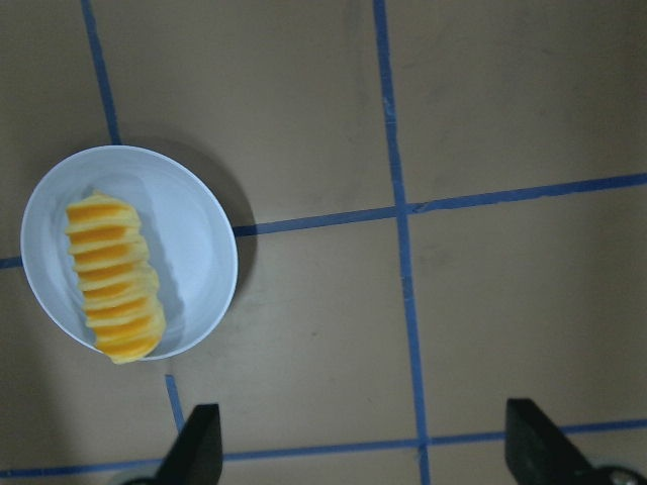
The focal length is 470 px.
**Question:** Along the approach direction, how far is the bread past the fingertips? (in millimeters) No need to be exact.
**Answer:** 246 millimeters

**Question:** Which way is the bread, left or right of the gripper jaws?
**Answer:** left

